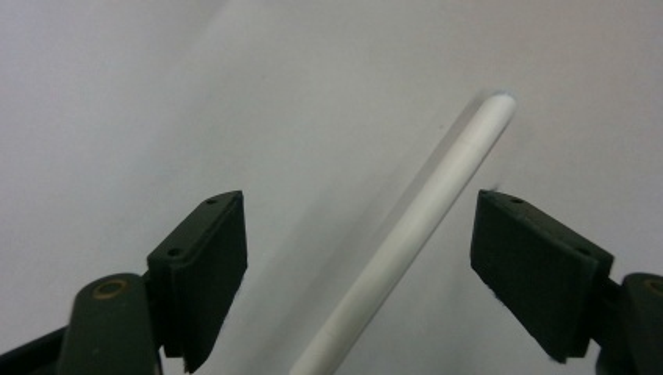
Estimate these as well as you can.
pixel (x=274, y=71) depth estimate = 156 millimetres
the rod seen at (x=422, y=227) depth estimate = 141 millimetres
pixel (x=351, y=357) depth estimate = 133 millimetres
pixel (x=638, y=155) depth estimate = 144 millimetres
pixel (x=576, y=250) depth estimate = 66 millimetres
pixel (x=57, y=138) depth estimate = 153 millimetres
